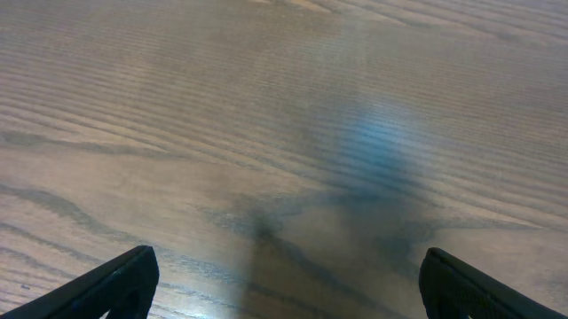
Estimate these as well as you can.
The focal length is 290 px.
Query: Estimate the distance from the camera to pixel 403,302.
Result: 7.0 inches
Query: does pixel 307,143 sit further than 15 inches away from the lens
(Y/N)
Result: N
Query: Measure the straight-line distance from pixel 361,95 to pixel 205,288.
Result: 7.4 inches
Query: Estimate how far from the lens pixel 361,95 is.
Result: 9.6 inches
Query: Tell me the distance from the viewpoint to pixel 188,221.
Result: 7.8 inches
